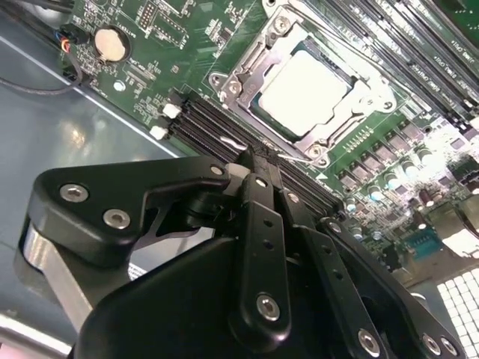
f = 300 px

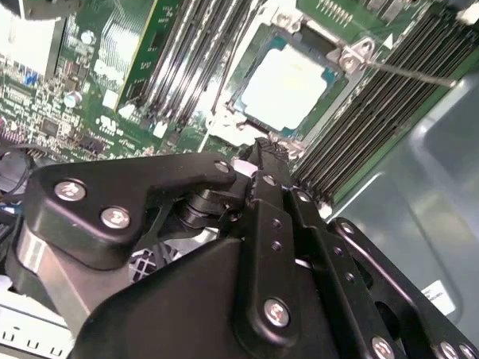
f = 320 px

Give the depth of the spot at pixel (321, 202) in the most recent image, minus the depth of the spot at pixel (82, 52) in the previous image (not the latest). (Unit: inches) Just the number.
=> 1.6
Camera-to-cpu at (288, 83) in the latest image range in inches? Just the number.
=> 7.6
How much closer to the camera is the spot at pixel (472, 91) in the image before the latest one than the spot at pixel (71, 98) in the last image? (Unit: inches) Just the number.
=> 1.7
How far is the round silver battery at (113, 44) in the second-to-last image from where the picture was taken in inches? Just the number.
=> 7.3
